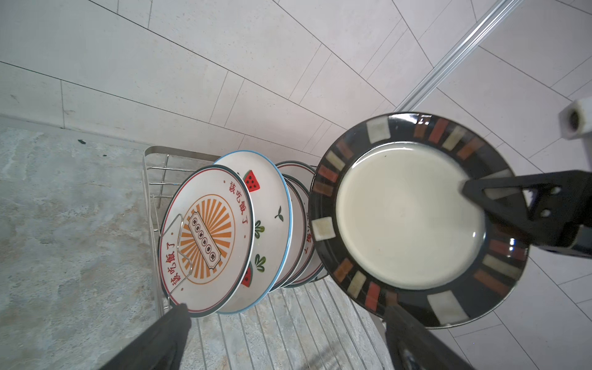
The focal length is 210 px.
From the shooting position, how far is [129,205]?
34.1 centimetres

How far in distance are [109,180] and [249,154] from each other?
252mm

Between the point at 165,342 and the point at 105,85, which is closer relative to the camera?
the point at 165,342

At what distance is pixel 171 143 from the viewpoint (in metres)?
0.483

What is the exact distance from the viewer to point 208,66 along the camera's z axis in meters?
0.397

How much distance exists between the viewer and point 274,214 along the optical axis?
0.859ft

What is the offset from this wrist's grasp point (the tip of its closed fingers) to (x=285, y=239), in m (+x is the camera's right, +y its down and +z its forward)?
(0.001, -0.005, 0.147)

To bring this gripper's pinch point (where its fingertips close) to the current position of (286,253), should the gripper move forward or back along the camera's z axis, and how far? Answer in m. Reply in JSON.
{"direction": "forward", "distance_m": 0.137}

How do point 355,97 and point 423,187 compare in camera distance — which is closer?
point 423,187

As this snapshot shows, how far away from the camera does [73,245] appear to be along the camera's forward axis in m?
0.271

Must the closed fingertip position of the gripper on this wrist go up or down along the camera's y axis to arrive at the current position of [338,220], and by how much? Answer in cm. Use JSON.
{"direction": "up", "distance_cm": 2.4}

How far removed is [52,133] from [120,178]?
0.405 ft

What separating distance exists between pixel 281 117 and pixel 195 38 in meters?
0.253

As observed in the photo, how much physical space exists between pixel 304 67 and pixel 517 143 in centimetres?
55.6

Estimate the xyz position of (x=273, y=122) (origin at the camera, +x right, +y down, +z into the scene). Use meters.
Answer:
(-0.033, -0.189, 0.558)

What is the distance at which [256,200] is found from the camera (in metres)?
0.286

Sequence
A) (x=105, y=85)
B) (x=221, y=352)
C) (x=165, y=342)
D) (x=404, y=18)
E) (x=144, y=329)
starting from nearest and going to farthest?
1. (x=165, y=342)
2. (x=144, y=329)
3. (x=221, y=352)
4. (x=105, y=85)
5. (x=404, y=18)

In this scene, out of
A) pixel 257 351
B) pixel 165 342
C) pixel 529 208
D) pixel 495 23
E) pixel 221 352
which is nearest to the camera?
pixel 165 342

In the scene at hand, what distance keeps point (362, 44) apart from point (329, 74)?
90mm

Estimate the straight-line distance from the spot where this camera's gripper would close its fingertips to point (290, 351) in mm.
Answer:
318

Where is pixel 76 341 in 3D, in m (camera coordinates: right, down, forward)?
(-0.229, 0.146, 0.224)

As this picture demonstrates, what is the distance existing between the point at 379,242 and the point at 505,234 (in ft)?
0.405

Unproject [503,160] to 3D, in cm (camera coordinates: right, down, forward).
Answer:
(23.9, -3.9, 22.6)

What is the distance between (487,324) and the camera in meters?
0.535

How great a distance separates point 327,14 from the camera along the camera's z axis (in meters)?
0.404

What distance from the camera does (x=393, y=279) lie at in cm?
23.0

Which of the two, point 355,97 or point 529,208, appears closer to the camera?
point 529,208
